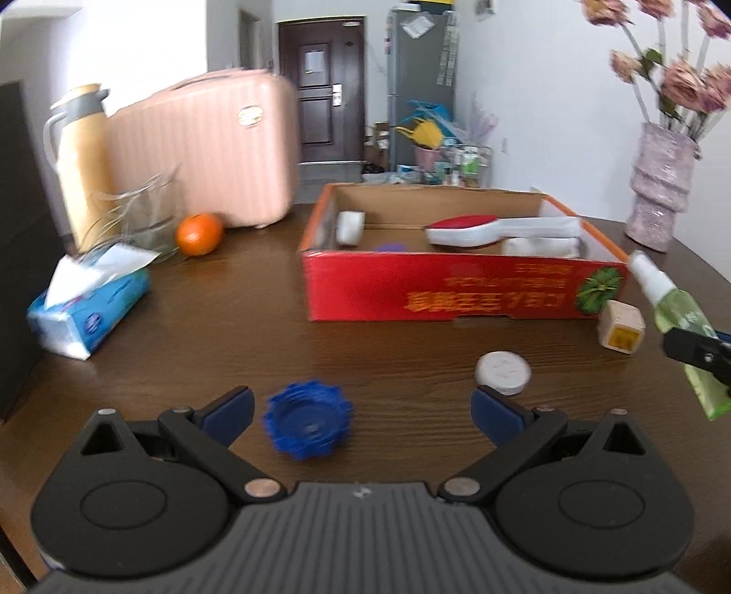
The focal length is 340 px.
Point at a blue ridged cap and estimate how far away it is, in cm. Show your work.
Position in the image: (310, 427)
Endpoints: (264, 428), (352, 412)
Apparent span = sqrt((352 - 264)^2 + (428 - 412)^2) = 89 px
Real span: about 5.6 cm
Depth = focal length * real span / apparent span = 340 * 5.6 / 89 = 21.4 cm
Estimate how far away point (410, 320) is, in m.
0.31
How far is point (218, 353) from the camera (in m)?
0.28
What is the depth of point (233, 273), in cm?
39.0
